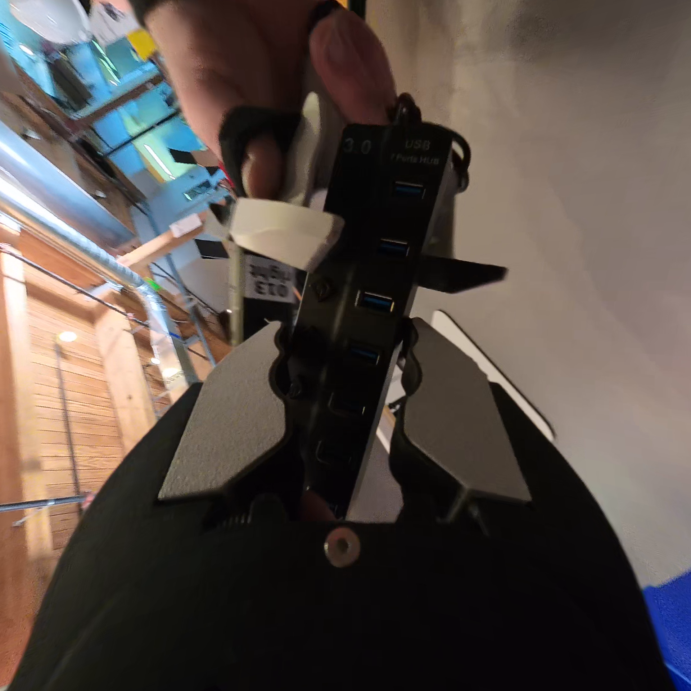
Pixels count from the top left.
Q1. Camera-to-pixel x=664, y=323 range in centimetres? Digits only.
A1. 16.9

Q2. How far off is the long black seven-port USB hub at x=377, y=284 from whoever took this picture in centimetres? Digits only.
A2. 11.7

Q3. Depth of pixel x=663, y=452 from the viewer in centimetres? Digits only.
A3. 22.2

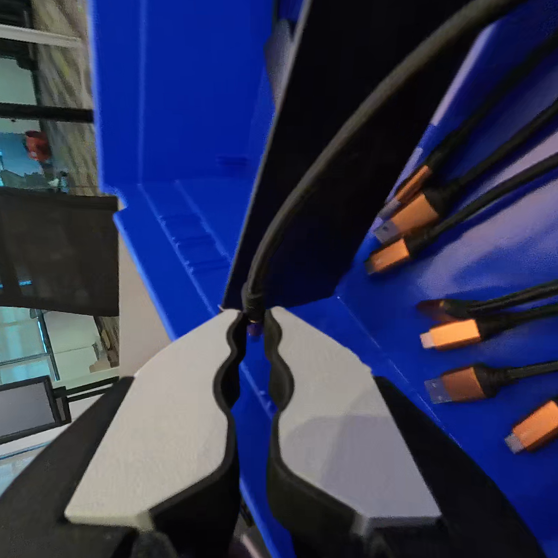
Q4. Camera-to-pixel x=192, y=216 range in centimetres? Digits only.
A4. 25.0

Q5. How far off is pixel x=528, y=75 from whoever took this picture in centimetres? Digits only.
A5. 14.3

Q6. Depth of pixel x=147, y=280 from the viewer in centimetres? Digits only.
A6. 20.1

